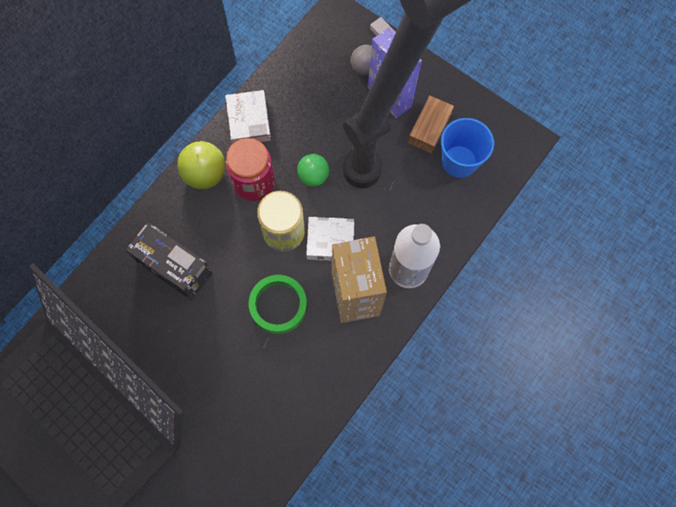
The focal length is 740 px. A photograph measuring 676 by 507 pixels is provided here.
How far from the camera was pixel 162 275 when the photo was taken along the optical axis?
3.969ft

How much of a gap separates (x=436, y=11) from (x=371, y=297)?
503 millimetres

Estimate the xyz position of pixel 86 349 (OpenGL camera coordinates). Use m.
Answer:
(-0.402, -0.153, -1.179)

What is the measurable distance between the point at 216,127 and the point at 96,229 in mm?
805

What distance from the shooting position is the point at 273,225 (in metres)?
1.201

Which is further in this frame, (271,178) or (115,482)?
(271,178)

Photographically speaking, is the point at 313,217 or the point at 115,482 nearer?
the point at 115,482

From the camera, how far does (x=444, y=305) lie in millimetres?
1973

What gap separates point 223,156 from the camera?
131.0 centimetres

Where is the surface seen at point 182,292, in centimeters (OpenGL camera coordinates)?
(-26.2, -6.6, -124.7)

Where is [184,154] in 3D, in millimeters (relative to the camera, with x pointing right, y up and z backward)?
(-266, 172, -1278)

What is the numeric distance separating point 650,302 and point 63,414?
150.8 cm

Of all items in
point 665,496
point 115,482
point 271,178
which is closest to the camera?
point 115,482

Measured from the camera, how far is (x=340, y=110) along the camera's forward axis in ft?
4.537

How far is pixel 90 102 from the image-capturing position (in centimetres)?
167.4

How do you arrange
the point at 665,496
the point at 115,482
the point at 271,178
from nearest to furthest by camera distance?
1. the point at 115,482
2. the point at 271,178
3. the point at 665,496

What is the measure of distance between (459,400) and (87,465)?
1.014 m

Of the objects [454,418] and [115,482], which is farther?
[454,418]

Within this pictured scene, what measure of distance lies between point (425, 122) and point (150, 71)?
79.8 centimetres

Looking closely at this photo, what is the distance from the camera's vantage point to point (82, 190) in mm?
1881

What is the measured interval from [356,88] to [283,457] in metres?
0.686

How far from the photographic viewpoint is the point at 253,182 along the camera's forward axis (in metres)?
1.240

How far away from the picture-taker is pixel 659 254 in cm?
201.9
